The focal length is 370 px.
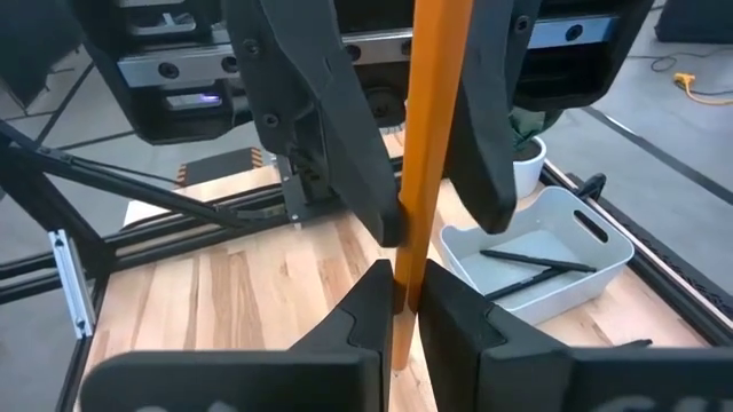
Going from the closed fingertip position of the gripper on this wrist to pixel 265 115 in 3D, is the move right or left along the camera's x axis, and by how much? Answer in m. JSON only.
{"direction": "left", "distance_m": 0.043}

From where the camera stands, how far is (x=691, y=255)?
4.814 feet

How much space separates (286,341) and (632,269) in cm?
46.3

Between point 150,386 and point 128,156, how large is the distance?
286.3 centimetres

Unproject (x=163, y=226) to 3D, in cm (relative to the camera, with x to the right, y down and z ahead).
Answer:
(-34.3, 3.0, 62.2)

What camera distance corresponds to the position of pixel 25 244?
6.065ft

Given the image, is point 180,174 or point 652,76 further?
point 652,76

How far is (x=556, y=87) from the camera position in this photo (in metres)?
0.153

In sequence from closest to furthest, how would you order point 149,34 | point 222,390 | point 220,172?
point 222,390
point 149,34
point 220,172

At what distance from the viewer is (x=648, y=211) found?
5.445 ft

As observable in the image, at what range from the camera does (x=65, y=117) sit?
2.941 meters

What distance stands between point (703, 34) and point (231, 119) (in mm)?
3756

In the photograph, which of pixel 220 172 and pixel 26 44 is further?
pixel 26 44

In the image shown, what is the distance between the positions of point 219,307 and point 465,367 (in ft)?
1.695

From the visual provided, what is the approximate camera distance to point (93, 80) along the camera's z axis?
3.473 metres

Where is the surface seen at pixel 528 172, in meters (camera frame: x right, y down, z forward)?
(0.249, -0.055, 0.574)

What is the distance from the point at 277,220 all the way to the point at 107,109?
10.394 feet

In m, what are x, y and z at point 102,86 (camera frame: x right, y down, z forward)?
(-2.387, -1.097, 3.323)

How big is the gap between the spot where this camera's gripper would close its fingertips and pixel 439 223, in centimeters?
49.3

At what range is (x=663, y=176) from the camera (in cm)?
180.5

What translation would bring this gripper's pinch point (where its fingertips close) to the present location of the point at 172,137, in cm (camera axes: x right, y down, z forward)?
(-8.4, -4.5, 3.1)

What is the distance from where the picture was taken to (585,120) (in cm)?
222.5

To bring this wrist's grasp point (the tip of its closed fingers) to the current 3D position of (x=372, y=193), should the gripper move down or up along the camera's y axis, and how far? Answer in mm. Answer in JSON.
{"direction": "up", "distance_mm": 22}

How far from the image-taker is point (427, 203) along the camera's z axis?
7.8 cm

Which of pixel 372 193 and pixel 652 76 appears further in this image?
pixel 652 76

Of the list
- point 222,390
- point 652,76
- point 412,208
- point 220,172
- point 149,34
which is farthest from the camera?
point 652,76

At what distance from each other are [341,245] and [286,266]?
88mm
